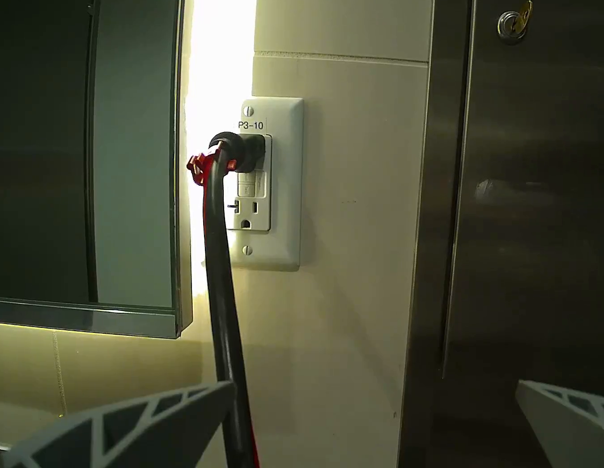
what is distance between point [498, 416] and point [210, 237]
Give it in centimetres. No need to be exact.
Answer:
About 28 centimetres apart.
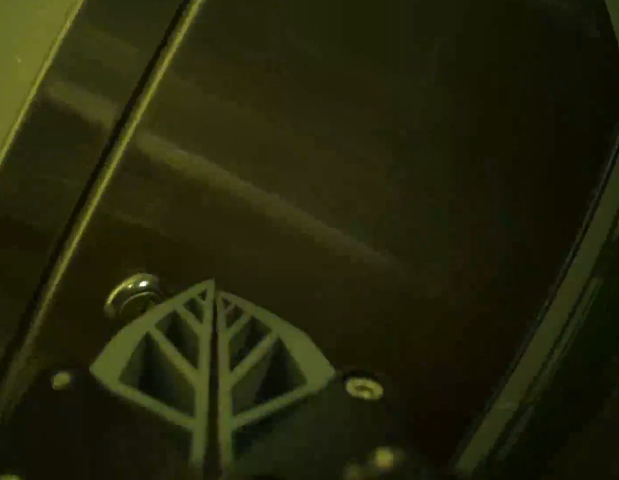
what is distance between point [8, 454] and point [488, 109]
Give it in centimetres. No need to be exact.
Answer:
About 24 centimetres apart.
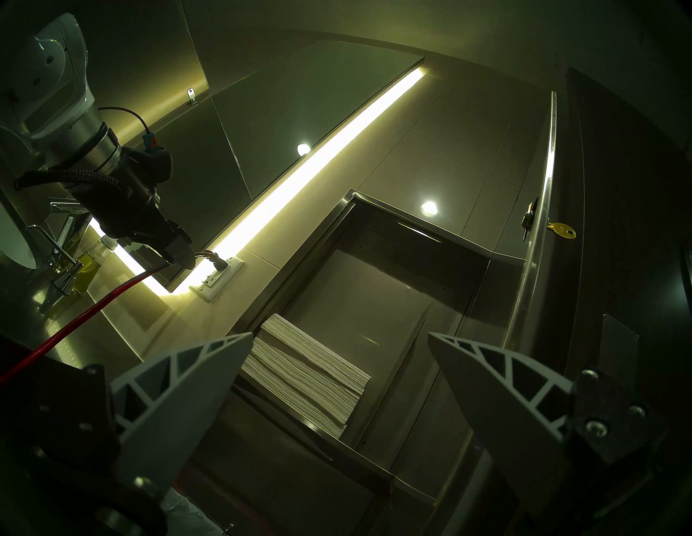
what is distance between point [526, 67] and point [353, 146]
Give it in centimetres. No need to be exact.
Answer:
About 113 centimetres apart.
